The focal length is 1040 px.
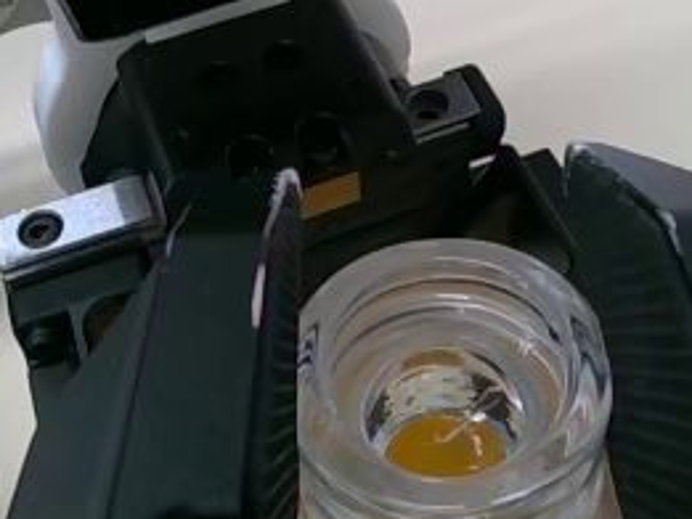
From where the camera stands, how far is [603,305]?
92 millimetres

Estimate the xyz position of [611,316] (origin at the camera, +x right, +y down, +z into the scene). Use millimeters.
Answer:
(22, 5, 89)

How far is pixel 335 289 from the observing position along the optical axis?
0.342 ft

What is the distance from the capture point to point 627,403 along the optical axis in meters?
0.085

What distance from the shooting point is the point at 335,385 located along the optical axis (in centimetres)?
9.8

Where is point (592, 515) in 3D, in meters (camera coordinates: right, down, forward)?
(0.022, 0.022, 0.095)

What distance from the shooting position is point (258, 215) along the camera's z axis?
85mm

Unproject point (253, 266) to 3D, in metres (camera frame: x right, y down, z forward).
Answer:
(-0.007, 0.000, 0.076)

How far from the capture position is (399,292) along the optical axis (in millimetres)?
98

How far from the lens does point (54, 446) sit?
65mm

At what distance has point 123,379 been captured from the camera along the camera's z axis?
6.7 cm

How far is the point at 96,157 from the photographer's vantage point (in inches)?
6.24
